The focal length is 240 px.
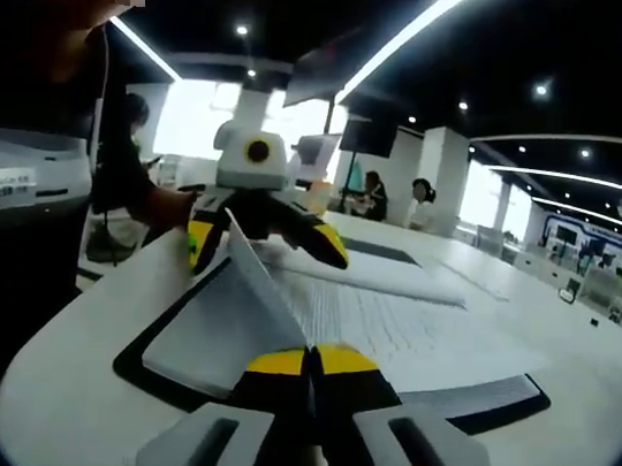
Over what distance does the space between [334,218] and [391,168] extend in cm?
433.1

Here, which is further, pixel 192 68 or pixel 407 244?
pixel 192 68

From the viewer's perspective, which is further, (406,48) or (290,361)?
(406,48)

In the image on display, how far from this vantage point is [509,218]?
4.665m

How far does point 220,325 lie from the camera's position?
0.523 feet

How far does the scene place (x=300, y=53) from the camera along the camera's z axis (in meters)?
2.987

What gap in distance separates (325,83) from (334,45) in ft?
0.810

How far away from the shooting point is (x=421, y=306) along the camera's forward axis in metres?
0.262

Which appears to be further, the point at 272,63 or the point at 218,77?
the point at 218,77

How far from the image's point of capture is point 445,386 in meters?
0.131

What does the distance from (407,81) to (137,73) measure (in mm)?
5285

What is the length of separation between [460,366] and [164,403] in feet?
0.698

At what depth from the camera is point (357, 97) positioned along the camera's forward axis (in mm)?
4266

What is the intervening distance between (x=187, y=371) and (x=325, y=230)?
0.151 metres

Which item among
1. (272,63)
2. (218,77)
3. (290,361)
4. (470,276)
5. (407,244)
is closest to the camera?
(290,361)

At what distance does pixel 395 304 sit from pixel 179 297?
0.732 ft

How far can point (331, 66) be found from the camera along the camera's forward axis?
998mm

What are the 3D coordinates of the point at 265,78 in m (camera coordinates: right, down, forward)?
(-0.911, -3.087, 4.124)

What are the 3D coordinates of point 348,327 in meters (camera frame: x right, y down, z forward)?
(0.032, 0.081, 0.196)

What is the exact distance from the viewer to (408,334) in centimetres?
19.9

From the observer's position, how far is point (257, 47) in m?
2.927

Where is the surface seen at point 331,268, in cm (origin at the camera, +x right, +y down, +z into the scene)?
(2.7, 4.8, 32.7)

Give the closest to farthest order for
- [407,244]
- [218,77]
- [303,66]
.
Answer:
[407,244] < [303,66] < [218,77]
